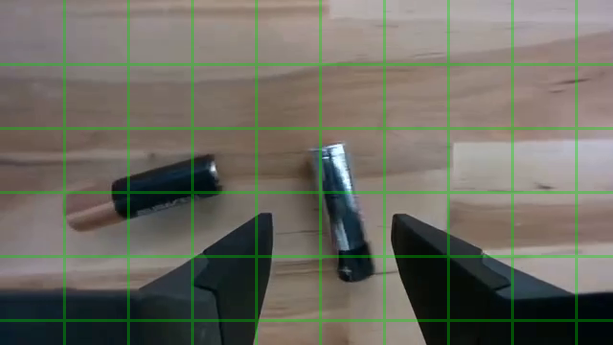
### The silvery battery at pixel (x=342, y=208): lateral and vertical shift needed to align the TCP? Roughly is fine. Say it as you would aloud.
Two millimetres right / eight millimetres up

